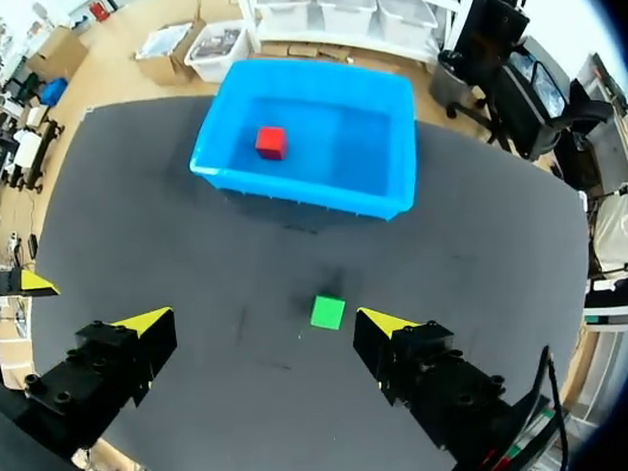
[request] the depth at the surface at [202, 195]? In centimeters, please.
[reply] 29.3 cm
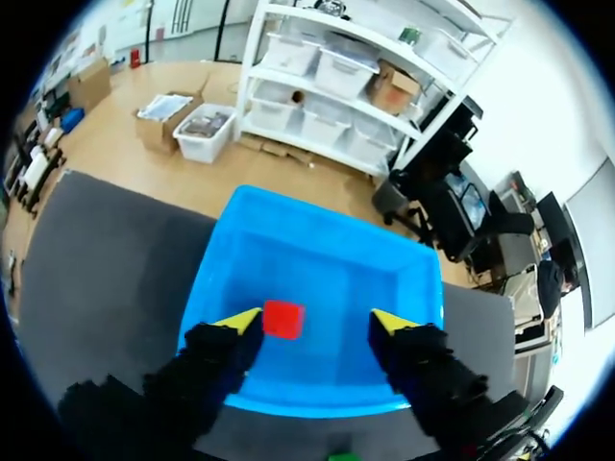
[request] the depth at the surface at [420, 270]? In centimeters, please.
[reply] 21.8 cm
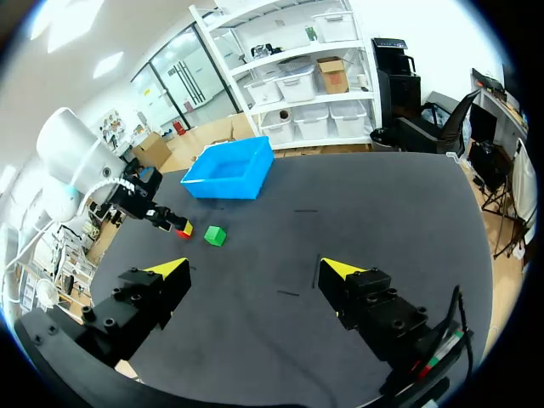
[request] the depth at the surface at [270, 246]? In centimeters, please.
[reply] 31.8 cm
